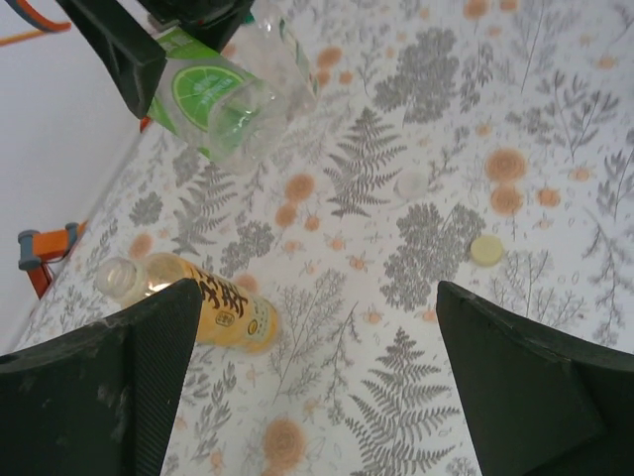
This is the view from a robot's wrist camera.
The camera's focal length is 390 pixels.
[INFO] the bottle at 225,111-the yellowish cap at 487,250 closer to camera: The bottle.
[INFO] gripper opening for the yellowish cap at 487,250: 1.2 inches.
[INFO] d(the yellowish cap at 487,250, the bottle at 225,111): 10.9 inches.
